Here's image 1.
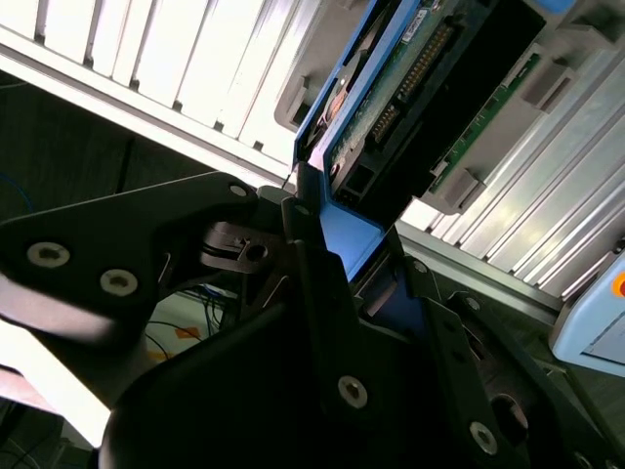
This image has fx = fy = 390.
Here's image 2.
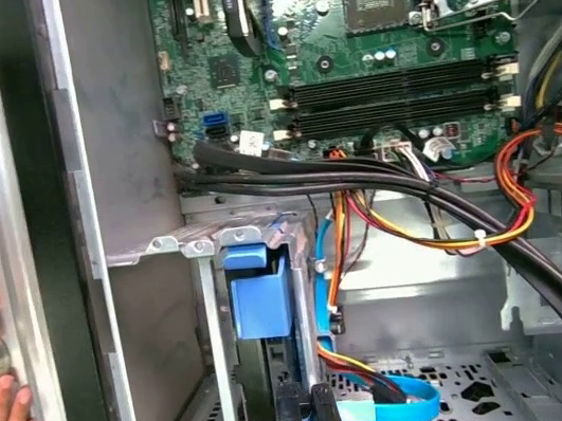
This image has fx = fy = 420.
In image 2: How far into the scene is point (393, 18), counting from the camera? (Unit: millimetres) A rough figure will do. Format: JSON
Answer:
{"answer_mm": 285}
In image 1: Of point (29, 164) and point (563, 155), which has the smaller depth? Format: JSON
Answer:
{"answer": "point (563, 155)"}
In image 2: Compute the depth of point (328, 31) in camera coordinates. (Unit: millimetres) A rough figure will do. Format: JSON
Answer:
{"answer_mm": 293}
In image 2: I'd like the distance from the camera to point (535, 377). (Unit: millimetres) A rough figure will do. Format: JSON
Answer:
{"answer_mm": 282}
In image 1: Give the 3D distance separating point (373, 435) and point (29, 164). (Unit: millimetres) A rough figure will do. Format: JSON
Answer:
{"answer_mm": 1552}
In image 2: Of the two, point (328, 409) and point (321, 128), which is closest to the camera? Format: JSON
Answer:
{"answer": "point (328, 409)"}
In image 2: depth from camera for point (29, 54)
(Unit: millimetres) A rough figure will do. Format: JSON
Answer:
{"answer_mm": 156}
